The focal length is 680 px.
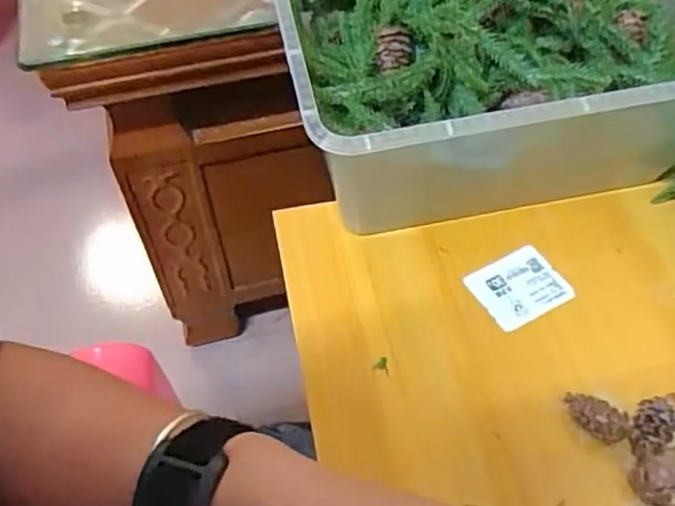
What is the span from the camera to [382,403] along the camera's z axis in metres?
0.411

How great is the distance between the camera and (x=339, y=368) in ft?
1.394

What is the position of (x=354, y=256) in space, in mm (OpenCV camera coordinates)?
(12, 2, 477)

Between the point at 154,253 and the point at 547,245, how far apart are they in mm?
522

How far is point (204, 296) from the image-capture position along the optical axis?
3.002 feet

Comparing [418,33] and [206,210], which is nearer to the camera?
[418,33]

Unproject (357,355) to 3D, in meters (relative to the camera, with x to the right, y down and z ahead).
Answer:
(0.013, 0.065, 0.429)

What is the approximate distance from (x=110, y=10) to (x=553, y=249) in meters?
0.444

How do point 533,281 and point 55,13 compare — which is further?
point 55,13

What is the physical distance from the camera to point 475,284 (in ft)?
1.509

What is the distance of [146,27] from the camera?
59.7cm

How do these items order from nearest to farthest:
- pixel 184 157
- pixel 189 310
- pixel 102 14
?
pixel 102 14 < pixel 184 157 < pixel 189 310

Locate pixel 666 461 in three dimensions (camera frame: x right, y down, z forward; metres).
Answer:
(0.177, 0.112, 0.363)

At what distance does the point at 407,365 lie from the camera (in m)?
0.426

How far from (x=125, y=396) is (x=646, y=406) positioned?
284mm

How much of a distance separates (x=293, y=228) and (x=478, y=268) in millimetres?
135

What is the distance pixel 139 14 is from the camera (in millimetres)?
619

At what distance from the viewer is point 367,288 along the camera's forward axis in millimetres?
462

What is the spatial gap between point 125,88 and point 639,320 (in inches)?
18.54

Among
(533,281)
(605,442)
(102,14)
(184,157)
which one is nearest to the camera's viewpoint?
(605,442)

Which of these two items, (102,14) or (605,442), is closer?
(605,442)

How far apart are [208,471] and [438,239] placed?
27.7cm

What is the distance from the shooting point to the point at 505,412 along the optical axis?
0.401 m
